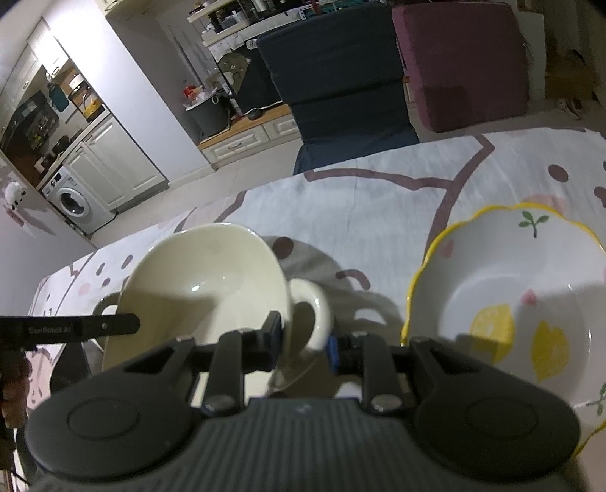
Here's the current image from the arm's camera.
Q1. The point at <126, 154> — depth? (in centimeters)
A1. roughly 185.7 centimeters

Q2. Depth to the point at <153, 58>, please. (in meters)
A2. roughly 1.378 meters

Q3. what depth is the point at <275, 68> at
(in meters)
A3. roughly 0.728 meters

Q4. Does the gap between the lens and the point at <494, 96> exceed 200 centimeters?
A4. no

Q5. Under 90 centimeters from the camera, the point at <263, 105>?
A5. no

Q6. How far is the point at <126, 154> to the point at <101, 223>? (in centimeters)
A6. roughly 101.1 centimeters

